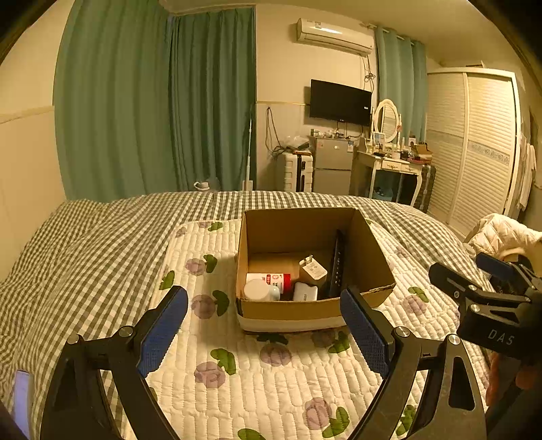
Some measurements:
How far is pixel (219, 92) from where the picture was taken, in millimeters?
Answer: The depth is 1766 millimeters.
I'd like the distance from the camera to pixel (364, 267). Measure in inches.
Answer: About 12.8 inches.
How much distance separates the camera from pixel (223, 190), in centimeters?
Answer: That's 226.8 centimeters.
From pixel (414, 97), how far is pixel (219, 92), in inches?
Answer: Around 92.4 inches.
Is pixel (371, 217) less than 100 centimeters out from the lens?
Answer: Yes.
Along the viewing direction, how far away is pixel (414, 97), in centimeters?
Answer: Depth: 165.9 centimeters.
